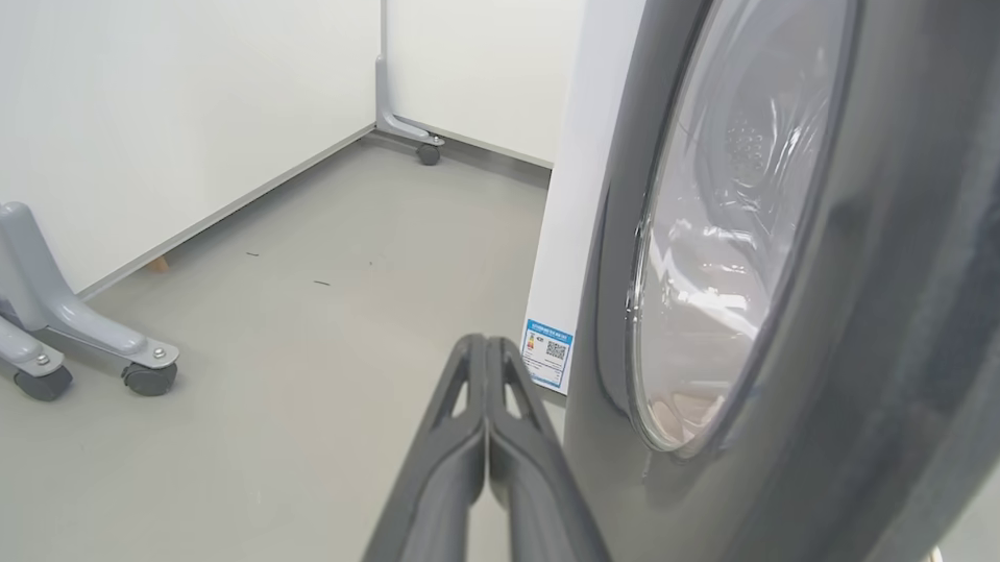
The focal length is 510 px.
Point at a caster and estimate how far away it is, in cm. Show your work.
Position in the image: (148, 382)
Opposite edges: (122, 379), (174, 379)
Span in the image = 174 - 122 = 52 px
Actual span ≈ 6.7 cm
Depth = focal length * actual span / span in the image = 510 * 6.7 / 52 = 65.7 cm
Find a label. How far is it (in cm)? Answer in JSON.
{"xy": [547, 342], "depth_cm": 67.4}
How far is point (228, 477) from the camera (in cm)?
56.2
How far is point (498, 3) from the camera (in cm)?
100.9
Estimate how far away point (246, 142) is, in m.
0.92
